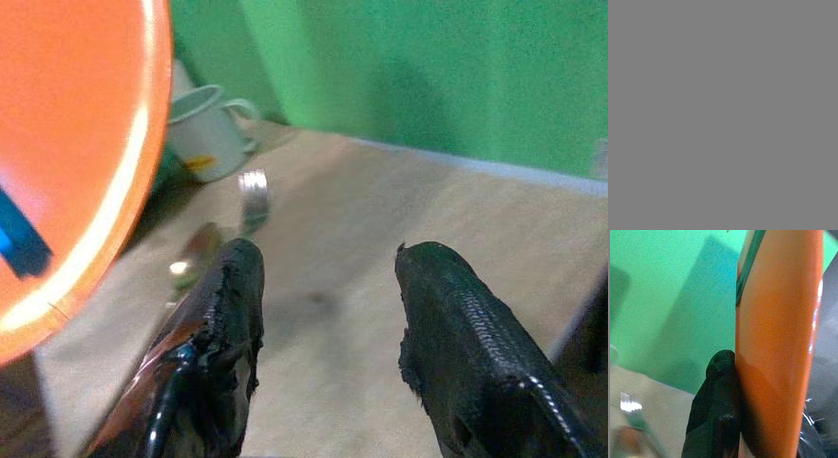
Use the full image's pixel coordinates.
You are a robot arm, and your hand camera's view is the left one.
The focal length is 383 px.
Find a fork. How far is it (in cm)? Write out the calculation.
Position in the image: (254, 191)
Edges: (241, 203), (268, 200)
Apparent size = sqrt((268 - 241)^2 + (203 - 200)^2) = 27 px
True size: about 2.6 cm
Depth = focal length * true size / apparent size = 383 * 2.6 / 27 = 36.9 cm
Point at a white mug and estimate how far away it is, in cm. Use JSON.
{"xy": [204, 130], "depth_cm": 38.3}
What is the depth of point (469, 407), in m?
0.062
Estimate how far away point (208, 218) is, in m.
0.363
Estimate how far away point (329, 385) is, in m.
0.196
